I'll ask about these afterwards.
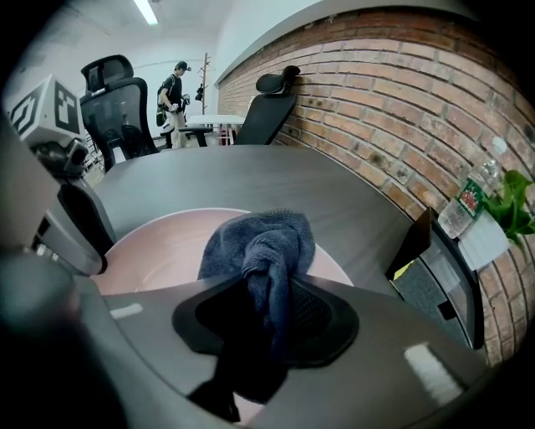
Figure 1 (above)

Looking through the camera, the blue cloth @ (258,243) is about 4 in away.
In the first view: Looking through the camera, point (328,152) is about 20 in away.
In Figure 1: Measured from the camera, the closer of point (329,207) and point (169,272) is point (169,272).
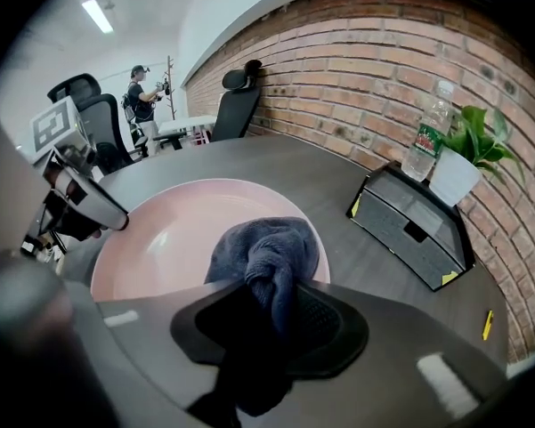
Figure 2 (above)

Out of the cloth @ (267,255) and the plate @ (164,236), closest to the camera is the cloth.
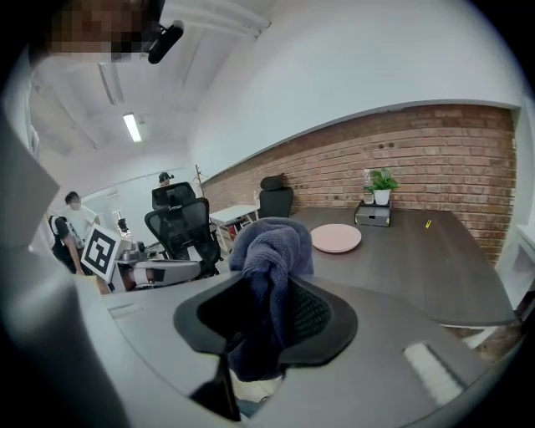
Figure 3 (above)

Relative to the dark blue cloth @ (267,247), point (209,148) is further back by 86 in.
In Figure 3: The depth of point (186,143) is 133 in.
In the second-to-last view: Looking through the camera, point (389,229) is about 6 in away.
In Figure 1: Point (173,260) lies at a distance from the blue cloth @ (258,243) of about 4 in.
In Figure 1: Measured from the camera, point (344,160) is 17 in away.
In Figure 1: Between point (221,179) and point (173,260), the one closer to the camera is point (173,260).
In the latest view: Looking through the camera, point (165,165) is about 118 in away.
